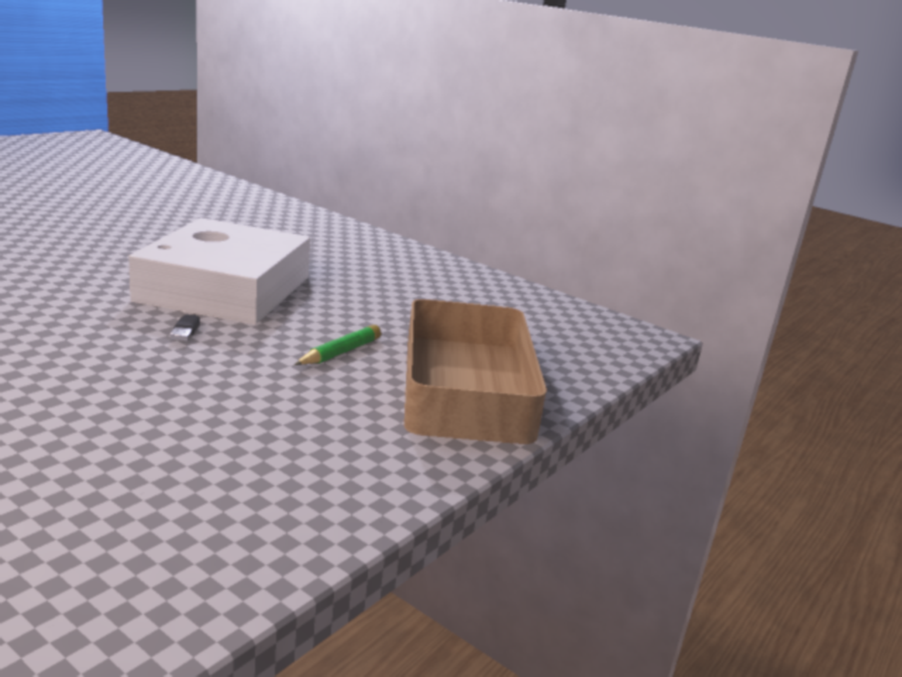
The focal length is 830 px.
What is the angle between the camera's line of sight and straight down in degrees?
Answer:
67 deg
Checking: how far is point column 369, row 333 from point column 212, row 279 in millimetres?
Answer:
127 millimeters
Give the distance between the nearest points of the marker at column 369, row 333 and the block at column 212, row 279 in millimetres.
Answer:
71 millimeters
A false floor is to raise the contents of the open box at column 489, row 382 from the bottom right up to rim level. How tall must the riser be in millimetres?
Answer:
33 millimeters
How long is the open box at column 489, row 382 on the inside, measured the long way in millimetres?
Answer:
143 millimeters
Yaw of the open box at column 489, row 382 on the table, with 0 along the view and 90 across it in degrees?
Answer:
5 deg
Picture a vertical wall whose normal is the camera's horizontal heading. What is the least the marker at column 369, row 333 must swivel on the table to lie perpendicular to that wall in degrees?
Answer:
32 deg
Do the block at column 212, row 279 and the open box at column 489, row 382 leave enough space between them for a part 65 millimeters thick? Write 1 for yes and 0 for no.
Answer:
1
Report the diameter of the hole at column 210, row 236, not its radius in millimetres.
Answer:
31 millimeters
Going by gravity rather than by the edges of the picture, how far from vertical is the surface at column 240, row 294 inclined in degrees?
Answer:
0 deg
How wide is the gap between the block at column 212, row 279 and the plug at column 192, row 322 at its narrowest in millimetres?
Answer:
20 millimeters
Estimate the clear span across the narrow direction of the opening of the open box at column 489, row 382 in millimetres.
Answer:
82 millimeters
